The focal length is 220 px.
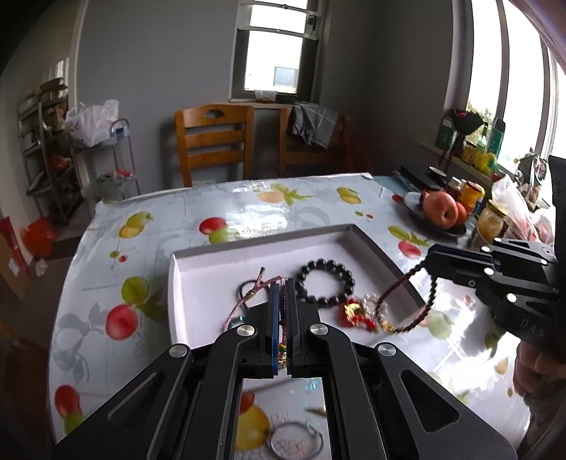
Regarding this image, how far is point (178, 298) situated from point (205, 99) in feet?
3.600

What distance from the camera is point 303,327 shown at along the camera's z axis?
84 millimetres

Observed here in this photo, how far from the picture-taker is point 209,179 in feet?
3.873

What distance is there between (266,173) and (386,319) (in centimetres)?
116.8

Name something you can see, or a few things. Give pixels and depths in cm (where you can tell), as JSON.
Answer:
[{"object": "black hair tie", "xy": [244, 287]}, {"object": "metal bangle", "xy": [295, 442]}, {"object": "red-gold charm", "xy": [354, 313], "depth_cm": 24.4}, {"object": "white tray", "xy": [262, 244], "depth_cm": 31.0}, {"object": "black bead bracelet", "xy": [324, 264]}, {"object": "pink braided cord", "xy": [237, 307]}]

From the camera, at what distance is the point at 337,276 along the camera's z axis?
30.6 cm

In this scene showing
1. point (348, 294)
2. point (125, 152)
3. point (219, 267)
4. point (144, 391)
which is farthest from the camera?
point (125, 152)

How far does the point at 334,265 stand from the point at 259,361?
0.257m

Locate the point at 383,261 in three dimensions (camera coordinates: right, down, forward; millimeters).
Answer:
(153, 42, 305)

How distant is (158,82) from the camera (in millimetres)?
769

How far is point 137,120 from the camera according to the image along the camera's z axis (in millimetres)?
828

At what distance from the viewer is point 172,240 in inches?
13.11

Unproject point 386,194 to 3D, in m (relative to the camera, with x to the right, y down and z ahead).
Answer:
(0.294, -0.114, 0.565)

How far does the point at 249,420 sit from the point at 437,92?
129.6 cm

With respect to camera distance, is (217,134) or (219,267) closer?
(219,267)

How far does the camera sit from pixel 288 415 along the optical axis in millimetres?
155

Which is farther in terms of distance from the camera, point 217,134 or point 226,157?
point 226,157

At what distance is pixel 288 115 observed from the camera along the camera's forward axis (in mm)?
1006
